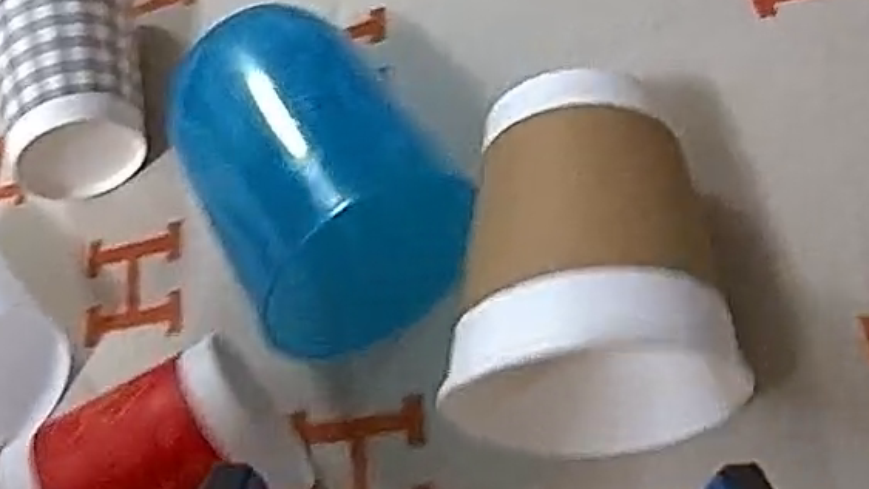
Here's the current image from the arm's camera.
1. If the image is turned a quarter turn clockwise, does the blue plastic cup at (x=340, y=215) end up higher or lower than the brown paper cup at (x=598, y=341)?
Higher
2. If the blue plastic cup at (x=340, y=215) were shoved sideways into the brown paper cup at (x=598, y=341), which side of the blue plastic cup at (x=340, y=215) would take the hit, left or right, as the camera sees it?
Right
